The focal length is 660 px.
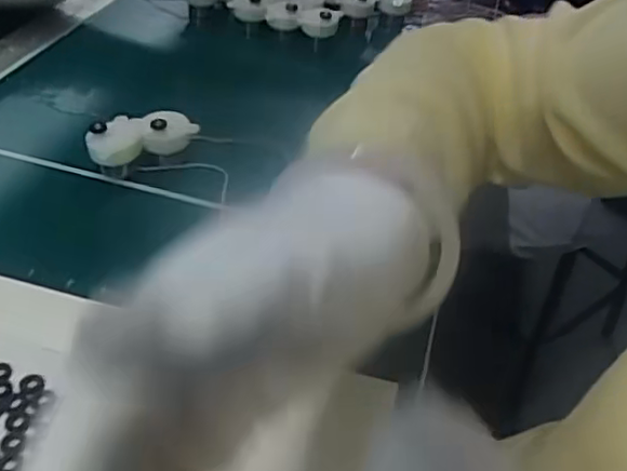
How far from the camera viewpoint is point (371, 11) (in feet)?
2.040

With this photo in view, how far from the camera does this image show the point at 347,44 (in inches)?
23.93

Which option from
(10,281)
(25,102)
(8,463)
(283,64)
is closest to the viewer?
(8,463)

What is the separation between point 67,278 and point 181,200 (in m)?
0.087

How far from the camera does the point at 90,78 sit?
1.751 feet

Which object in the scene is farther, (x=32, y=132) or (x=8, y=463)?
(x=32, y=132)

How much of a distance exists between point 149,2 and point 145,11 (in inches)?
0.55

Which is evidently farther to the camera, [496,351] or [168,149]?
[496,351]

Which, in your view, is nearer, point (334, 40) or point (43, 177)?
point (43, 177)

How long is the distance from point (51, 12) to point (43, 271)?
329mm

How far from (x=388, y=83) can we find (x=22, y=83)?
333 millimetres

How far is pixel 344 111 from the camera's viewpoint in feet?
0.906

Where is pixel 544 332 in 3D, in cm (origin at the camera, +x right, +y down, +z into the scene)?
(38.5, 16.1, 110.9)

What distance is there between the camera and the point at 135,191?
0.408 m

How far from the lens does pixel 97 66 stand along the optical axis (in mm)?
559

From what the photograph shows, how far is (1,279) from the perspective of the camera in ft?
1.140

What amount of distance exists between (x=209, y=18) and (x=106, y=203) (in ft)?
0.875

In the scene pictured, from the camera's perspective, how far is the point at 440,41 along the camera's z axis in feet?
1.091

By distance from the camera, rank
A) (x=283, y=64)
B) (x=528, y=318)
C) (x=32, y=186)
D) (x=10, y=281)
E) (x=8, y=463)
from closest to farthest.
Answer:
(x=8, y=463) < (x=10, y=281) < (x=32, y=186) < (x=283, y=64) < (x=528, y=318)

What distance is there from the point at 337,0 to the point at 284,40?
7.1 cm

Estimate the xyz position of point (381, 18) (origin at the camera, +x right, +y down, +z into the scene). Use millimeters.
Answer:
(64, -205, 630)

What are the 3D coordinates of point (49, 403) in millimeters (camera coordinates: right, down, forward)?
(-116, 74, 292)

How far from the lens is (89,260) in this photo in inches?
14.24
